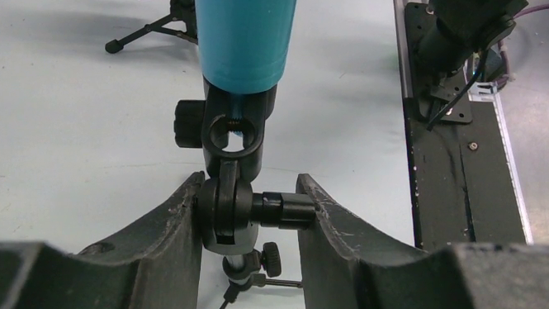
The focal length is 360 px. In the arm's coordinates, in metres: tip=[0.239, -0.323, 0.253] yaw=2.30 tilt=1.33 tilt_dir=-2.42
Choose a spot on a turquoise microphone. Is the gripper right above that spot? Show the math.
Turquoise microphone: pixel (247, 12)
Spot straight below the gripper: (253, 181)
Error right in the image: about -0.004 m
Error up in the image: about 0.025 m
Image right, in the arm's axes = (cos(yaw), sin(yaw)) = (cos(2.30), sin(2.30)) = (-0.666, 0.746)
Image up, in the arm's axes = (-sin(yaw), cos(yaw)) = (-0.746, -0.666)
Move = error right * image right + error up * image up = -0.004 * (-0.666, 0.746) + 0.025 * (-0.746, -0.666) = (-0.016, -0.020) m
New position = tip + move = (0.239, -0.323) + (-0.016, -0.020) = (0.223, -0.343) m
Length of the move = sqrt((-0.016)^2 + (-0.020)^2) = 0.026 m
Lined up (within 0.02 m)? 0.026 >= 0.02, so no
